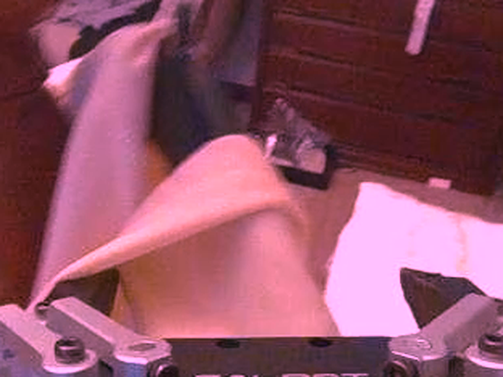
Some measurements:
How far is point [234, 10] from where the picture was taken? 9.7 ft
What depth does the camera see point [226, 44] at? 10.7 ft
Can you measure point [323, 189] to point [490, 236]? 4.6 ft
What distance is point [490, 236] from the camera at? 4.7 ft
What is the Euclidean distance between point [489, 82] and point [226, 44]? 4.3 ft
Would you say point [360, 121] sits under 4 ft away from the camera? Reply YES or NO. NO
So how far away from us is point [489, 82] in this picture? 9.0 ft
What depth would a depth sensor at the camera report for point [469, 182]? 9.7 ft
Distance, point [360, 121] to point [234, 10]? 2.6 ft
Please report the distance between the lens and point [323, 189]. 9.3 ft
